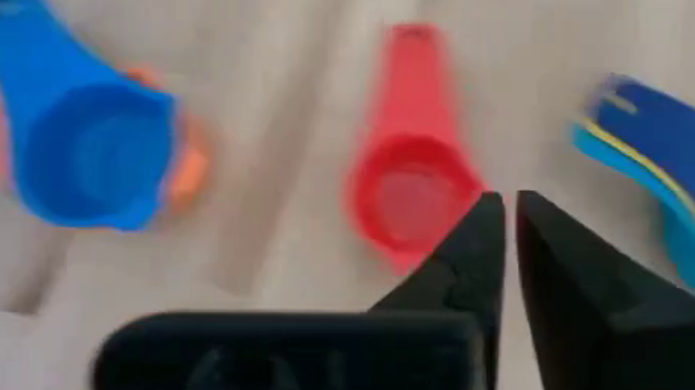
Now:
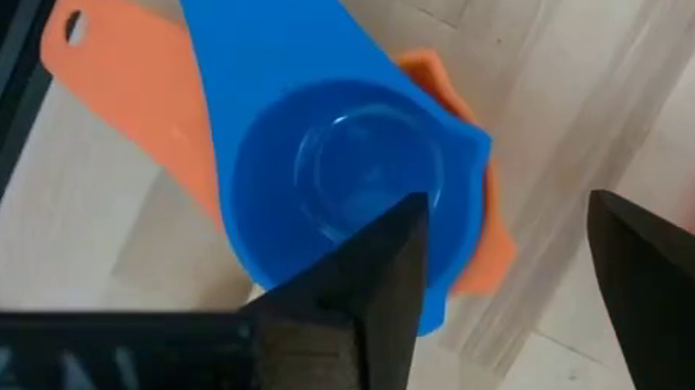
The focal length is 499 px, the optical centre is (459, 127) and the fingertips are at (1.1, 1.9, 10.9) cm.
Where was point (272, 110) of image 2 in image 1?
[46, 108]
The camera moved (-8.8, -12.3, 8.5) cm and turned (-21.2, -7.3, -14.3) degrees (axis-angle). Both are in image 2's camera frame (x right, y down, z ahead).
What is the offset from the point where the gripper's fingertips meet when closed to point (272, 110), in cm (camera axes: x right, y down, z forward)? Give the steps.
In image 1: (46, 108)
Lens distortion: small
Without the rotation = (46, 108) rotated by (21.2, 7.3, 14.3) degrees = (142, -177)
Parallax in y = -177 − 110 = -287 px
Pixels from centre = -177 − 127 = -304 px
Depth = (focal length × move down − pixels from centre × move ahead) ÷ parallax = (499 × (-12.3) − (-304) × 8.5) ÷ (-287) = (-6137.7 − (-2584)) ÷ (-287) = -3553.7 ÷ (-287) = 12.4 cm
Right of the camera = (x − centre x) × depth ÷ focal length = (272 − 459) × 12.4 ÷ 499 = -4.6 cm
Down from the camera = (y − centre y) × depth ÷ focal length = (110 − 127) × 12.4 ÷ 499 = -0.4 cm
Offset = (right, down, depth) − fingertips = (-4.6, -0.4, 12.4) − (1.1, 1.9, 10.9) = (-5.7, -2.3, 1.5) cm
If I closed now, would that point be between the fingertips? no
